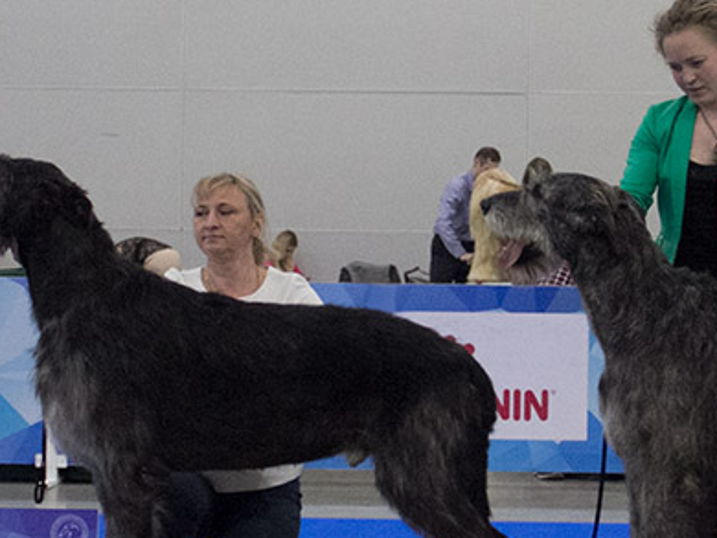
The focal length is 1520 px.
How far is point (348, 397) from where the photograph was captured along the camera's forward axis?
12.8 ft

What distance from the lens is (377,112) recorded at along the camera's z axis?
470 inches

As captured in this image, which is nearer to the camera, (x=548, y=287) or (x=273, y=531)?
(x=273, y=531)

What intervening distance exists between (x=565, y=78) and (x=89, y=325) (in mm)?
8374

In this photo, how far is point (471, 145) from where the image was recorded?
11.8 meters

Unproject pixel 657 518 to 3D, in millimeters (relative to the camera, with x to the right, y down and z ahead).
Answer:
(753, 631, 3783)

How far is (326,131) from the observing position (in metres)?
12.0

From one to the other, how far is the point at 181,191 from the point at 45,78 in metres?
1.40

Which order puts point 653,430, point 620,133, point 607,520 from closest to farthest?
point 653,430, point 607,520, point 620,133

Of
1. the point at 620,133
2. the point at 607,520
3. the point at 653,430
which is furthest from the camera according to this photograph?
the point at 620,133

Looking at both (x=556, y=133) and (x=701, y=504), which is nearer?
(x=701, y=504)

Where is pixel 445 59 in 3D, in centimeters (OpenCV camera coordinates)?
(69, -164, 1188)

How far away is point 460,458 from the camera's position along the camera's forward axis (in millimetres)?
3861

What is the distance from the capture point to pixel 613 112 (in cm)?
1171

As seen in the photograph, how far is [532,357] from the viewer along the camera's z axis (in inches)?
288

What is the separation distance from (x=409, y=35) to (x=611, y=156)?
6.04 feet

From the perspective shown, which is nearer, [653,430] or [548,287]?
[653,430]

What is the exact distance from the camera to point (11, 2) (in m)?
12.1

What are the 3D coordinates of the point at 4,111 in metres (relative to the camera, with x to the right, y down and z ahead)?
(-2.78, -1.24, 12.16)

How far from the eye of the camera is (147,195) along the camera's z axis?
12.1m

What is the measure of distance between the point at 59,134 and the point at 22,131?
12.0 inches

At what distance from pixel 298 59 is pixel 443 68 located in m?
1.14

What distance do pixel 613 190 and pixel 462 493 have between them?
0.88m
